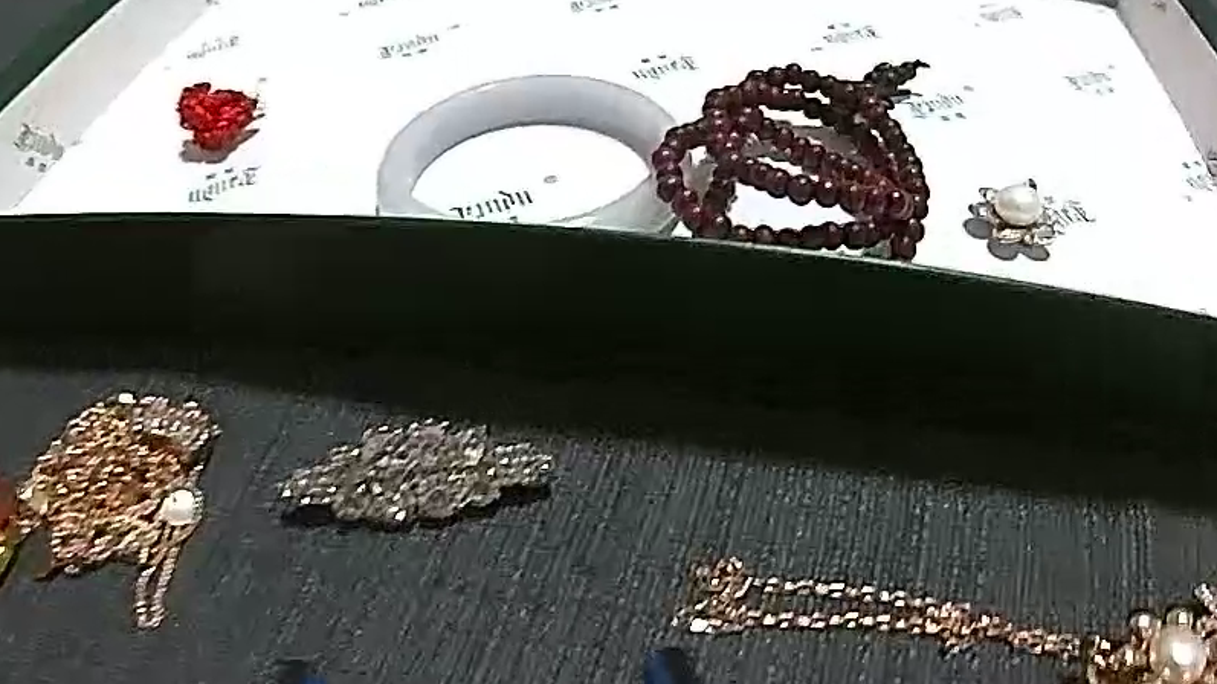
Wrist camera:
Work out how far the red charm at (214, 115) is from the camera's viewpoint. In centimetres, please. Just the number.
22.6
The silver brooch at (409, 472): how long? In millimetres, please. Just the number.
44
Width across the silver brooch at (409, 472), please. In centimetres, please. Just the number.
1.6
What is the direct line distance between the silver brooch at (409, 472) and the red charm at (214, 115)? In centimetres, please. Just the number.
13.3
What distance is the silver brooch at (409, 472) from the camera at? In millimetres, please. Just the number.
150
